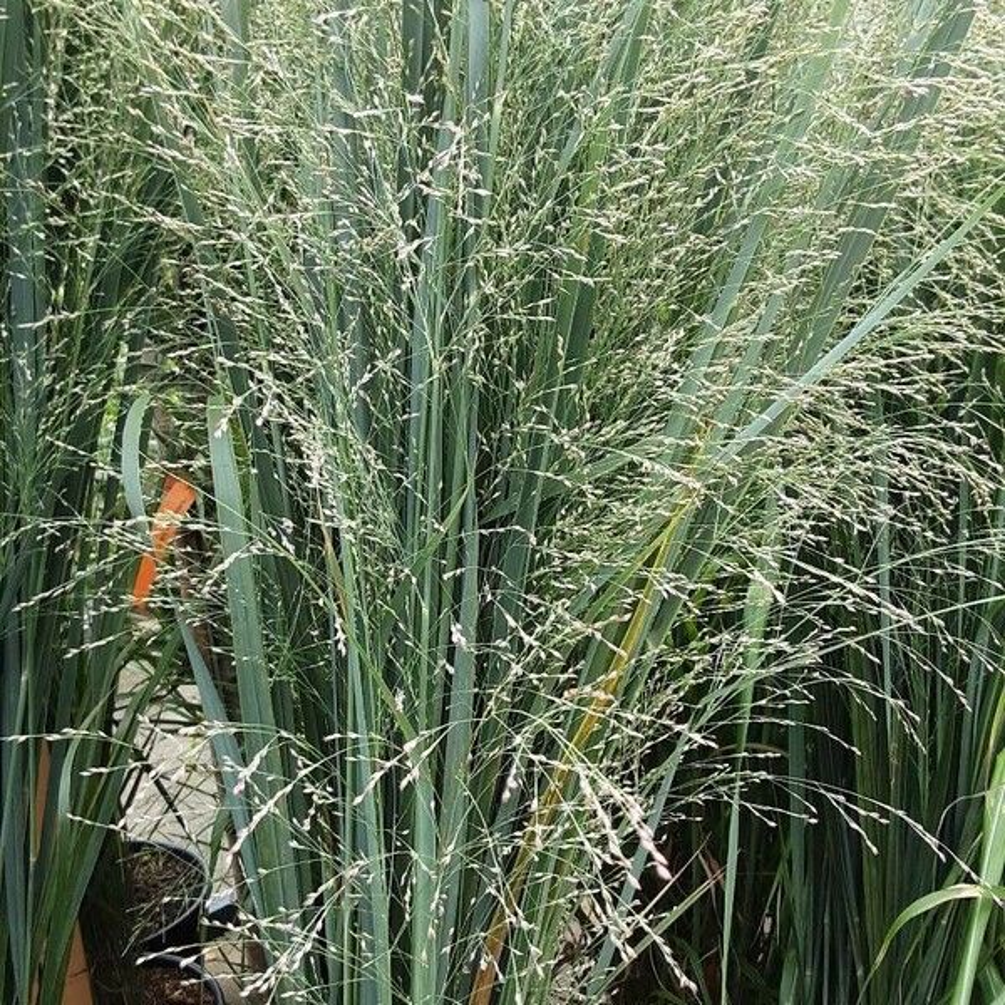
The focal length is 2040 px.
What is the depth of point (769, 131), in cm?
156.4
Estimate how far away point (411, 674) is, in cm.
150.5
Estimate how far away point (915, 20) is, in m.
1.62
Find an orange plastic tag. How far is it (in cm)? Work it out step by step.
Position in the image: (161, 535)
Edge pixels: (136, 608), (183, 479)
Span in the image = sqrt((183 - 136)^2 + (608 - 479)^2) = 137 px
True span ≈ 11.7 cm
Distance from the camera = focal length * true span / span in the image = 2040 * 11.7 / 137 = 174.2 cm
